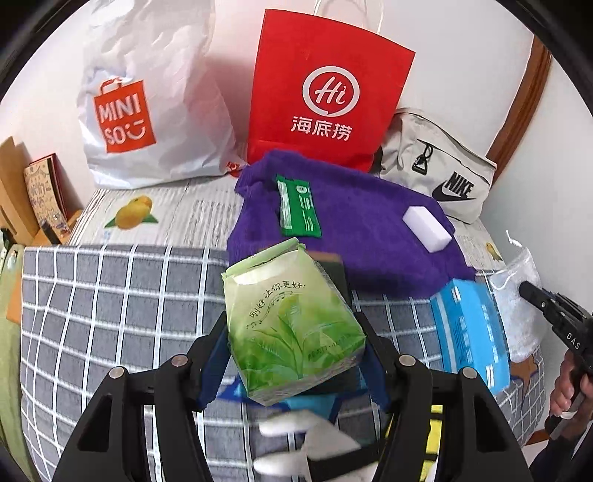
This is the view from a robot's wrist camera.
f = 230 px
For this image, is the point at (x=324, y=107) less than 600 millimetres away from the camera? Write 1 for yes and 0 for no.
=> 1
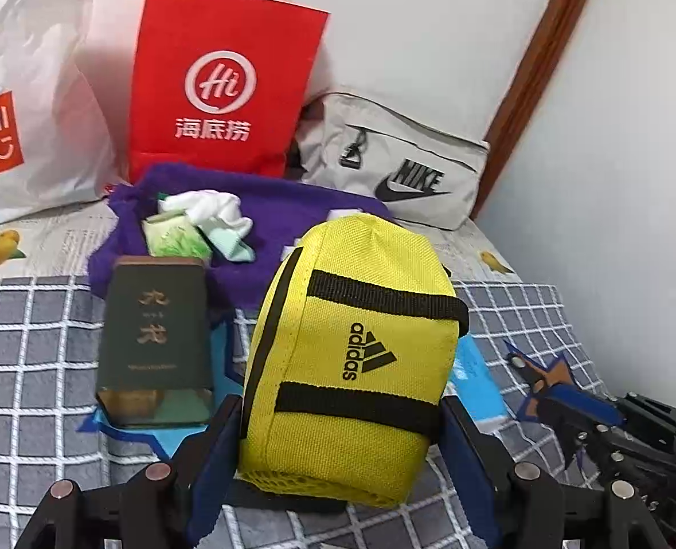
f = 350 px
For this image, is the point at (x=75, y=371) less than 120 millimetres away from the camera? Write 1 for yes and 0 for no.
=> 0
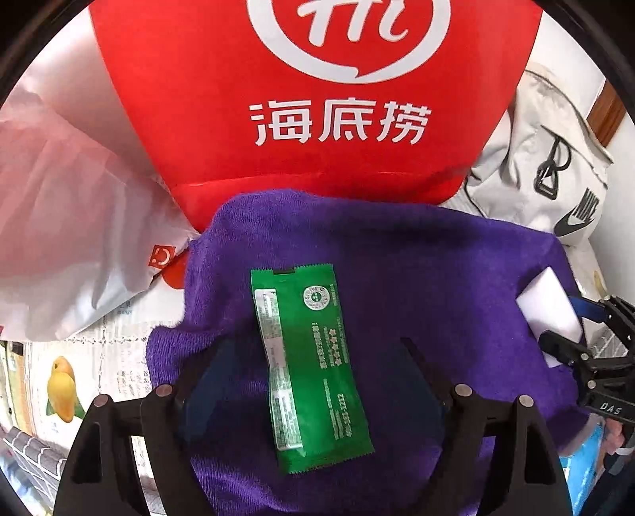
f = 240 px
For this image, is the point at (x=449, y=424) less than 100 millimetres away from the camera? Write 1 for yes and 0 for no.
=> 1
